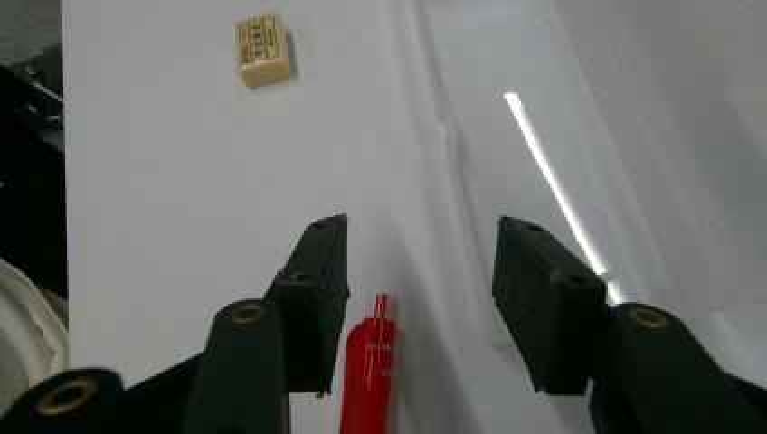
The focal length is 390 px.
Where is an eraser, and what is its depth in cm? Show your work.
Location: (265, 51)
Edge pixels: (238, 56), (287, 45)
Span in pixels = sqrt((287 - 238)^2 + (56 - 45)^2) = 50 px
Real span: about 2.3 cm
Distance = focal length * real span / span in pixels = 390 * 2.3 / 50 = 17.9 cm
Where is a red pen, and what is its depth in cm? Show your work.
Location: (369, 367)
Edge pixels: (346, 362), (391, 365)
Span in pixels = sqrt((391 - 346)^2 + (365 - 362)^2) = 45 px
Real span: about 1.5 cm
Distance = focal length * real span / span in pixels = 390 * 1.5 / 45 = 13.0 cm
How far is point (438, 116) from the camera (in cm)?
17.1
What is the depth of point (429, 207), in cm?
15.6
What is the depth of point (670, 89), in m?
0.164
